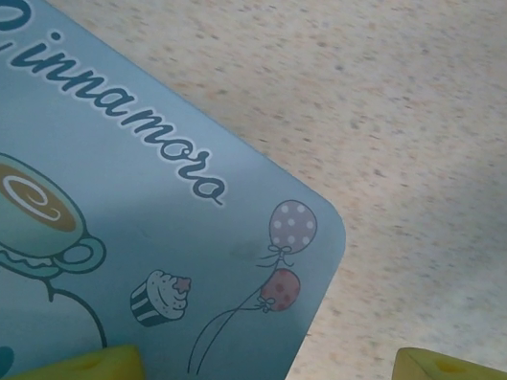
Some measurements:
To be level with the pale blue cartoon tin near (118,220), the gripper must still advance 1.9 centimetres.
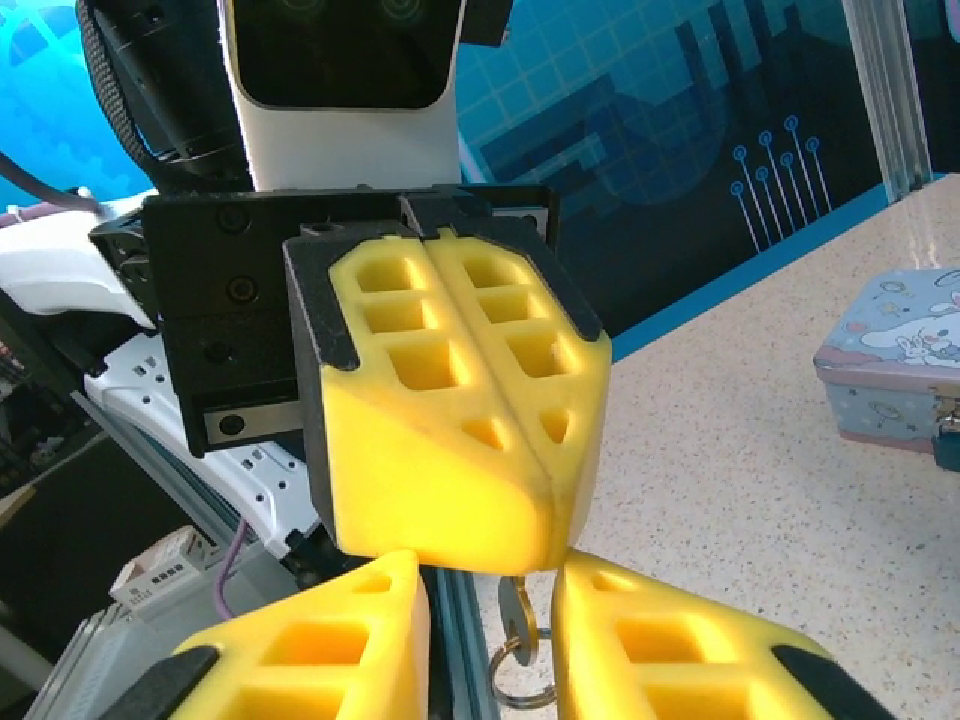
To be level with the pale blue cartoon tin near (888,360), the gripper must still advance 29.5 centimetres.
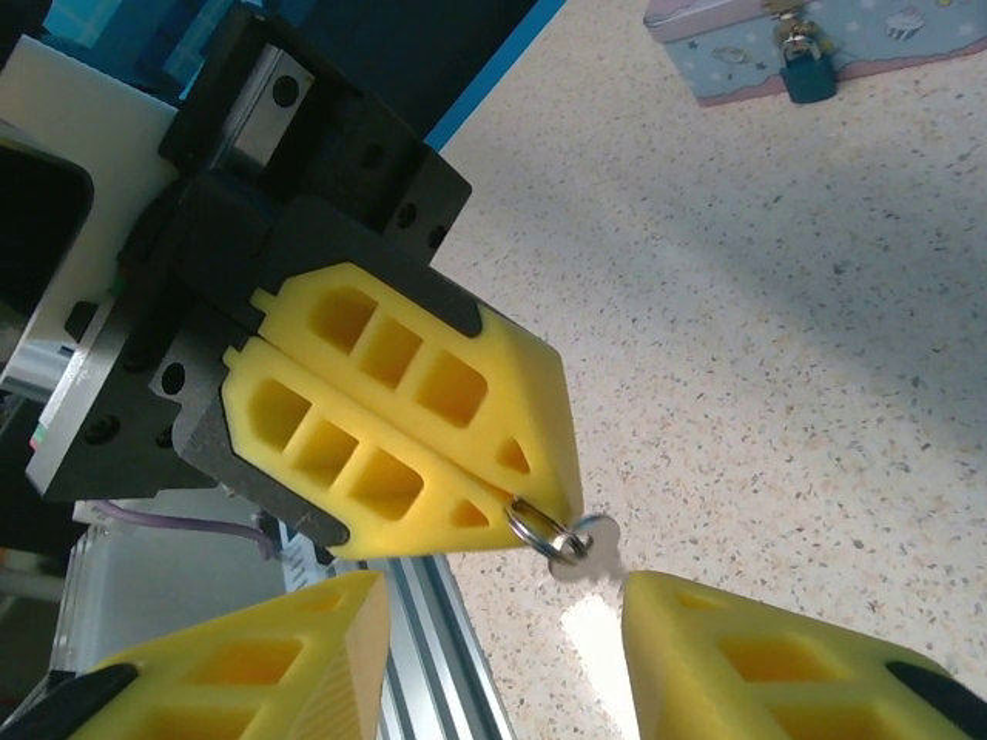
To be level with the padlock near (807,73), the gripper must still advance 31.2 centimetres.
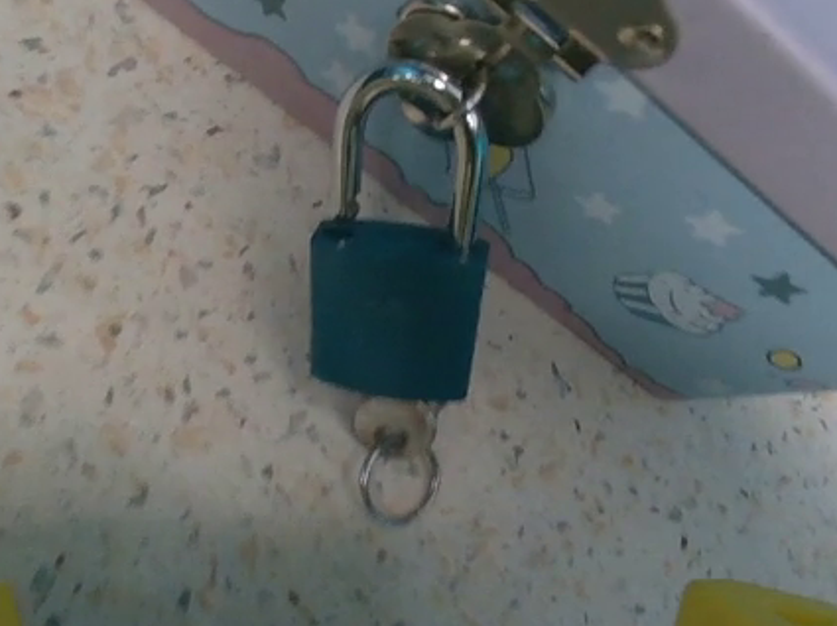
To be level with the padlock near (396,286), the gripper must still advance 3.1 centimetres.
